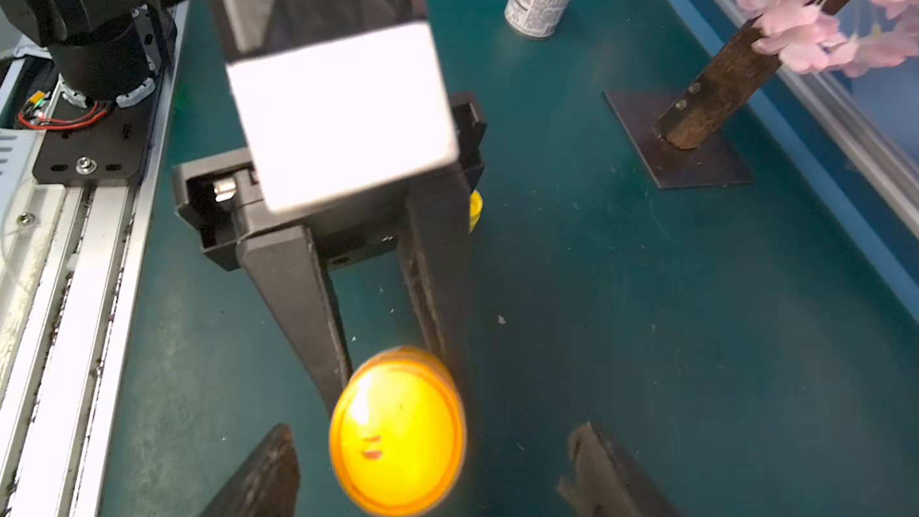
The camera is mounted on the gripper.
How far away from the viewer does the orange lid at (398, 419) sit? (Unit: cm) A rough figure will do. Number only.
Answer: 10
